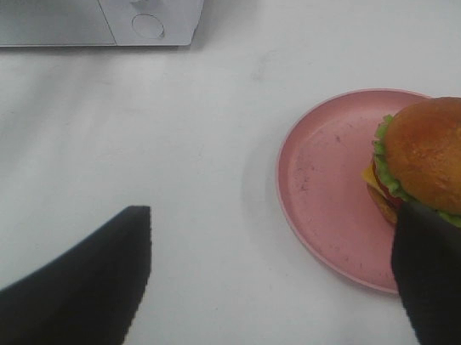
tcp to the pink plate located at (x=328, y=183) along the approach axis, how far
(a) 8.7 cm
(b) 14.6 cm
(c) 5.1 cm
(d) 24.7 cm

d

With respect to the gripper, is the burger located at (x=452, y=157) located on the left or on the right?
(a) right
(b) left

a

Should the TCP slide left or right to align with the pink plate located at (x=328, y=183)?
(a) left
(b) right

b

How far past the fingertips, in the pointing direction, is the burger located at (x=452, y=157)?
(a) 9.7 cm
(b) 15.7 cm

b

